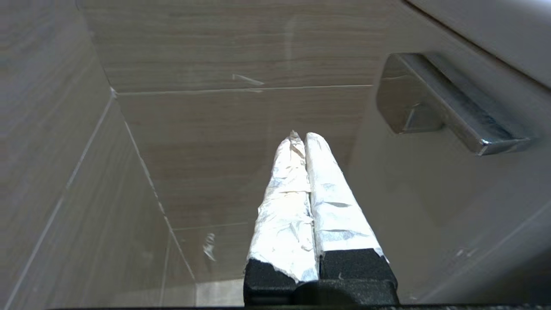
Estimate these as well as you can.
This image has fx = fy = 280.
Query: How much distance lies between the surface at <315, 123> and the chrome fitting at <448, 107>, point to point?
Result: Around 278 mm.
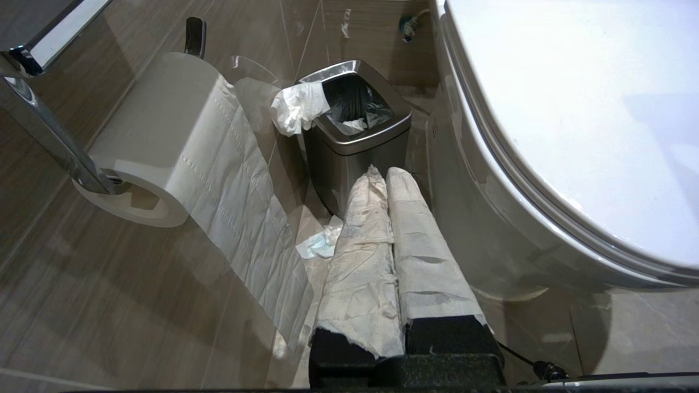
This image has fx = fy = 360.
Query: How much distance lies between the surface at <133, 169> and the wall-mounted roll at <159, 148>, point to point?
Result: Around 19 mm.
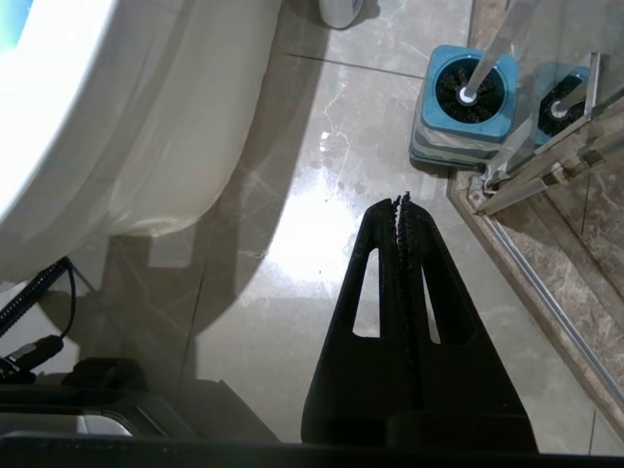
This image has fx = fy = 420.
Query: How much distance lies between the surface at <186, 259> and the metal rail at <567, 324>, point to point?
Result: Around 522 mm.
